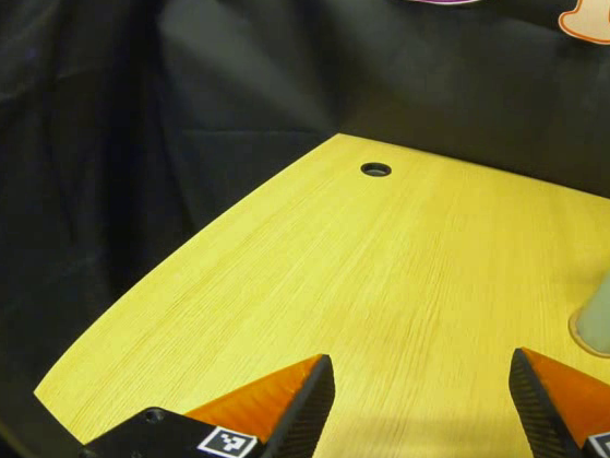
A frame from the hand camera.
Point [403, 124] is how far from the camera (mm)? Reply in plain English.
Point [403, 124] sits about 597 millimeters away.

Find the distance between the yellow wooden desktop @ [383, 282] and point [430, 42]. Give it in mm. Reply in plain English.
~446 millimeters

What depth would a depth sensor at the camera report for the yellow wooden desktop @ [383, 282] (mm)? Reply in plain English.
I'd say 350 millimeters.

Looking at this photo, is point [287, 66] or point [430, 42] farther from where the picture was taken? Reply in plain English.
Point [287, 66] is further.

